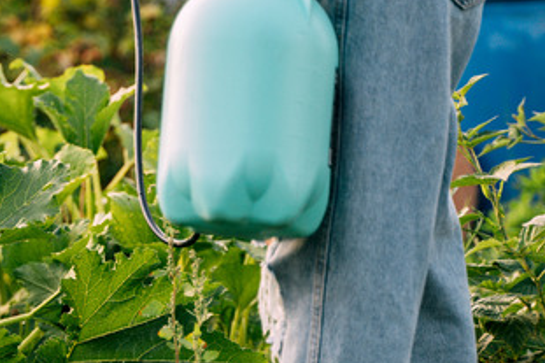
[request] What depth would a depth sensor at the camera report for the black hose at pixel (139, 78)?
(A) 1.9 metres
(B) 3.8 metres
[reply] A
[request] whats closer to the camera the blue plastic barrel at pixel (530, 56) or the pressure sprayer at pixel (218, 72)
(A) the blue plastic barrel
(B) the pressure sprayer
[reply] B
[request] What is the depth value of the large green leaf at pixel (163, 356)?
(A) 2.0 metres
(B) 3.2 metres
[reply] A
